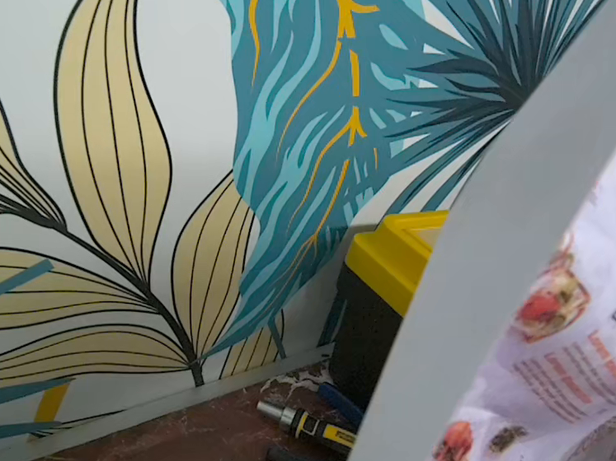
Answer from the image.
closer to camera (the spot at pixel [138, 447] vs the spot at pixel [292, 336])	The spot at pixel [138, 447].
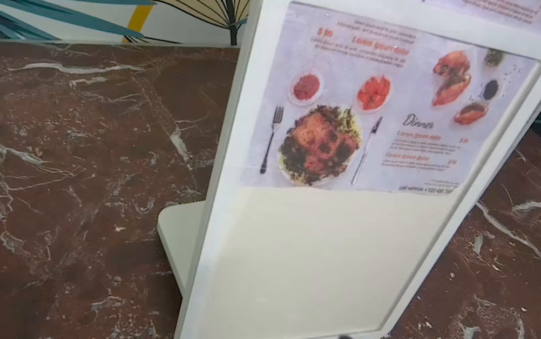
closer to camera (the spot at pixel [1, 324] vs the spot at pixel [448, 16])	The spot at pixel [448, 16].
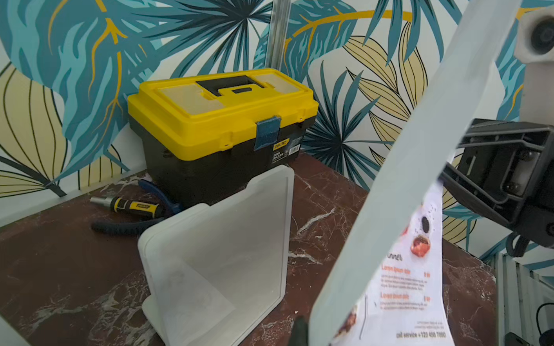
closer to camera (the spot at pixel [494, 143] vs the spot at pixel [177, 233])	The spot at pixel [494, 143].
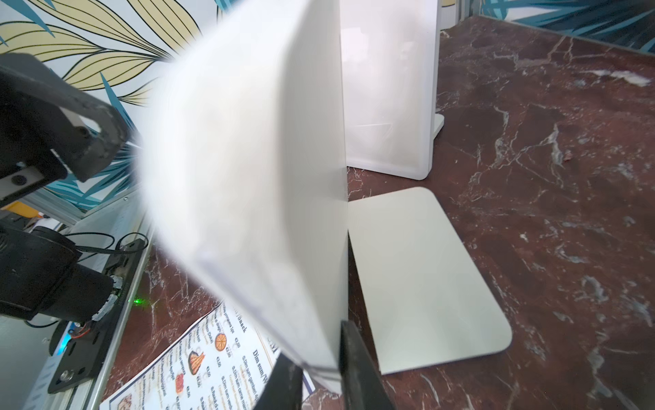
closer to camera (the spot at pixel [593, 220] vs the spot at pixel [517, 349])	The spot at pixel [517, 349].
